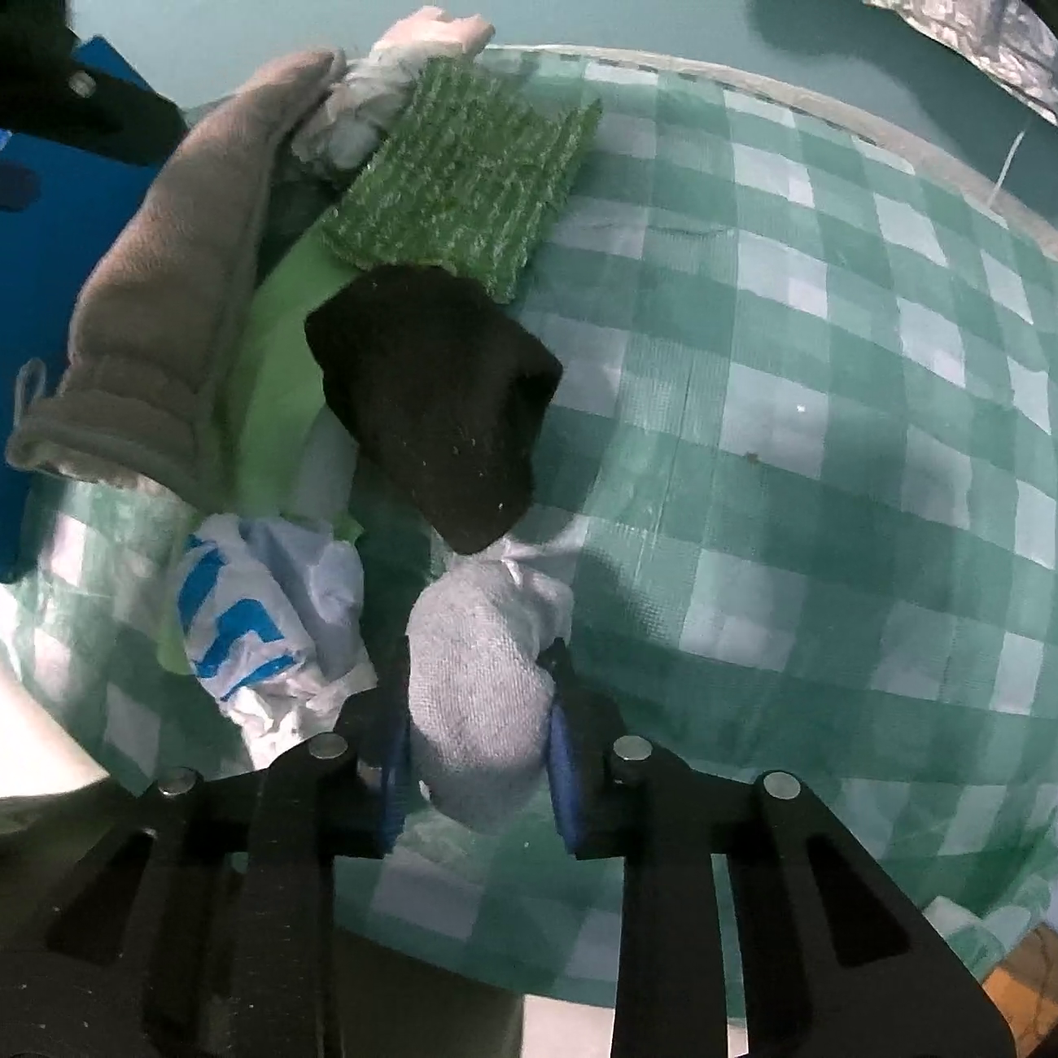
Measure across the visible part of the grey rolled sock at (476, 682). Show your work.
True size ≈ 3.0 cm
Endpoints: (409, 670), (554, 697)
Size in pixels = √((554 - 409)² + (697 - 670)²) = 147 px
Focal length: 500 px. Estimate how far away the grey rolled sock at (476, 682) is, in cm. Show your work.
Depth = focal length · true size / size in pixels = 500 · 3.0 / 147 = 10.2 cm
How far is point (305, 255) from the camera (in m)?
0.17
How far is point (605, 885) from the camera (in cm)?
12.6
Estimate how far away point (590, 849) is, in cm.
6.3
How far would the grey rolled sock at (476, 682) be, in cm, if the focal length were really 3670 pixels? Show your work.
Depth = focal length · true size / size in pixels = 3670 · 3.0 / 147 = 74.9 cm
